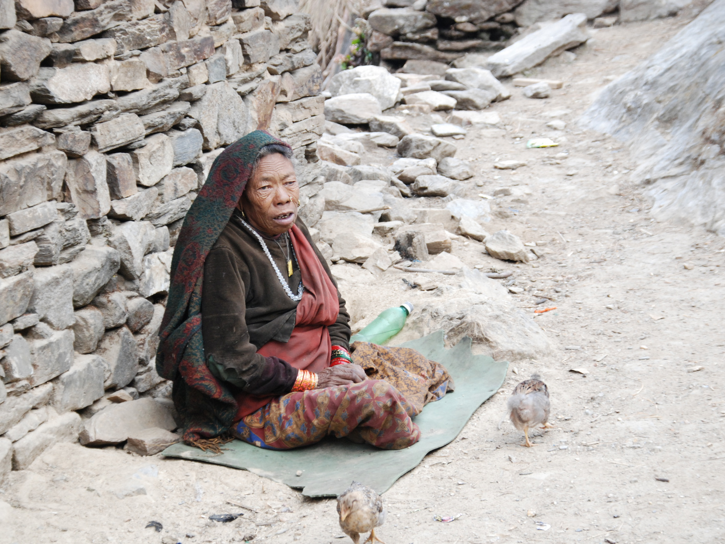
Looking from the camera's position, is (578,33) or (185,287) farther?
(578,33)

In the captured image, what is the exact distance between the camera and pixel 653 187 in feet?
20.3

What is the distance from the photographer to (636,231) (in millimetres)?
5607

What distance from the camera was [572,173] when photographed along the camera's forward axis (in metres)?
7.16

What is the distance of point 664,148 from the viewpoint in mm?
6536

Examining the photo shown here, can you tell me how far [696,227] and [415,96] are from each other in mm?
5584

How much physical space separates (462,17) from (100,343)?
1044cm

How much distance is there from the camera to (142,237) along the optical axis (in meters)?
3.39

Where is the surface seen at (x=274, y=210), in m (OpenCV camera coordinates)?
(-0.41, -0.28, 3.00)

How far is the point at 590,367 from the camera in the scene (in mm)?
3709

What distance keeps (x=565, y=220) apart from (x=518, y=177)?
4.39 feet

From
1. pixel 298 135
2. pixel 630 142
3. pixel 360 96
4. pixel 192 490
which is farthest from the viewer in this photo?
pixel 360 96

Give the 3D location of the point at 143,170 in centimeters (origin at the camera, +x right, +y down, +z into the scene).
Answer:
(-113, -53, 336)

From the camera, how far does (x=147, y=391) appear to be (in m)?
3.48

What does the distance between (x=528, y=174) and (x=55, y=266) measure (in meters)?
5.75

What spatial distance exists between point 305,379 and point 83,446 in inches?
41.5

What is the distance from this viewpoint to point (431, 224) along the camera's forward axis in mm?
5870

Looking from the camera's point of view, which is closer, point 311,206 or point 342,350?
point 342,350

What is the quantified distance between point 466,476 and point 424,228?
3249 millimetres

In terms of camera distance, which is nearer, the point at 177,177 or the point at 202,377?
the point at 202,377

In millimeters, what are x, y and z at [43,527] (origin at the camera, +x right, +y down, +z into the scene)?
(-1186, 949, 2406)

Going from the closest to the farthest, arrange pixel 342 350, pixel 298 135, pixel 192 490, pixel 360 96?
pixel 192 490, pixel 342 350, pixel 298 135, pixel 360 96

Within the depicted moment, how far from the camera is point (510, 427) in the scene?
10.6ft
